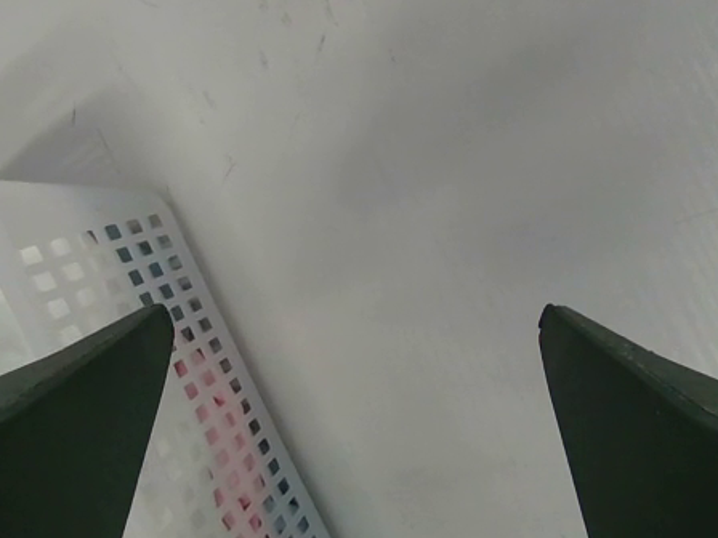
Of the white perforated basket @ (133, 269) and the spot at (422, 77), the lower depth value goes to the spot at (422, 77).
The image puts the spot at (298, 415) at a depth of 307 millimeters.
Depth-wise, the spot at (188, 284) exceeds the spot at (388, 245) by 41 millimeters.
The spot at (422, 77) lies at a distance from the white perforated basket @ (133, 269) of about 140 millimeters.
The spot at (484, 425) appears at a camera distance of 254 millimeters.
